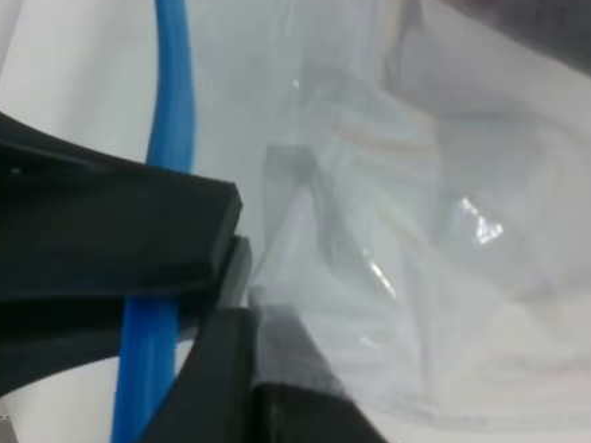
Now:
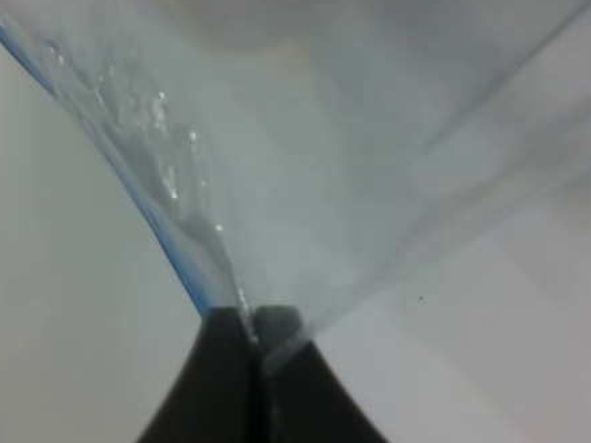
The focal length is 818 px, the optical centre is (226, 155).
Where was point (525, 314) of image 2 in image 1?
out of view
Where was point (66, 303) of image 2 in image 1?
hidden
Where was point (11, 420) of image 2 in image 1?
out of view
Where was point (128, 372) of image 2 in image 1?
out of view
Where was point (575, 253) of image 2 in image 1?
out of view
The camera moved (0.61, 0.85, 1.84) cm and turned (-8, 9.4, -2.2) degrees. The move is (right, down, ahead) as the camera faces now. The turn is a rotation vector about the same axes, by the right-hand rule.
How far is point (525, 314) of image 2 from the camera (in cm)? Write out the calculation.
Match in image 1: out of view, so can't triangulate
Depth by eye ≈ 18.9 cm
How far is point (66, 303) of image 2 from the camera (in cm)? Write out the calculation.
Match in image 1: hidden, so can't triangulate
Depth by eye ≈ 32.0 cm
